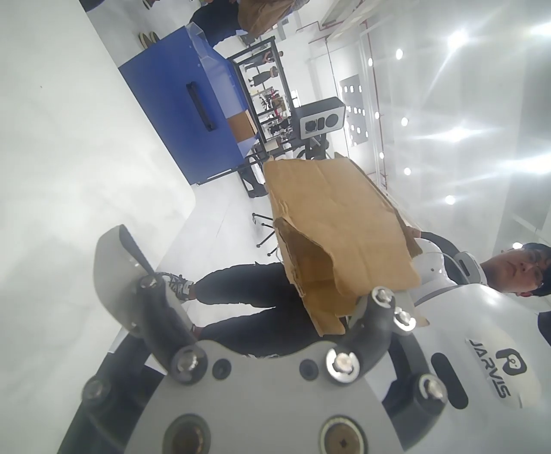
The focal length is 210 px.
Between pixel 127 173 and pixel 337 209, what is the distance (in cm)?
42.8

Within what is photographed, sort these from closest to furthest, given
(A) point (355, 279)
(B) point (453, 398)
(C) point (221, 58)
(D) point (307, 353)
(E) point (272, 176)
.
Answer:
1. (D) point (307, 353)
2. (A) point (355, 279)
3. (E) point (272, 176)
4. (B) point (453, 398)
5. (C) point (221, 58)

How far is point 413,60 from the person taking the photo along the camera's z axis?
4.186 m

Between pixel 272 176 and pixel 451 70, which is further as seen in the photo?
pixel 451 70

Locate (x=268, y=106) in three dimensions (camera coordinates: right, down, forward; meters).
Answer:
(0.013, -2.814, 4.761)

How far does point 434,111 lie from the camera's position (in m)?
4.190

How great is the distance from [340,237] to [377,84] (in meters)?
7.460

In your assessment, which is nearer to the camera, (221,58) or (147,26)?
(221,58)

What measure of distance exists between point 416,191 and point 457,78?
107.22 inches

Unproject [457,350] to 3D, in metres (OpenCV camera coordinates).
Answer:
(0.263, 0.172, 0.264)

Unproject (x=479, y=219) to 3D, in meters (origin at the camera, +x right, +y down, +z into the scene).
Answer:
(4.189, -0.129, 3.815)

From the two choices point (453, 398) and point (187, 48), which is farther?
point (187, 48)

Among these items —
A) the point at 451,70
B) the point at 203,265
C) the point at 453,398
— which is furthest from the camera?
the point at 451,70

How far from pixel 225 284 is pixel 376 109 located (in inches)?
275.96

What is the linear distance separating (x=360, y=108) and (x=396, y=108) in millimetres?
1159

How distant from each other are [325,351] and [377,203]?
114 mm

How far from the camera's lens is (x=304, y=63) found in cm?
569.7

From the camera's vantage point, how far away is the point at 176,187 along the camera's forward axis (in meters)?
0.540

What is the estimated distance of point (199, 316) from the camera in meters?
1.465

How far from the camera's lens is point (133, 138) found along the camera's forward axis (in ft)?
1.452

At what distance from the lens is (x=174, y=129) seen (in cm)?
63.7

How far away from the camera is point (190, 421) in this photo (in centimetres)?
4.8

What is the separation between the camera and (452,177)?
167.80 inches
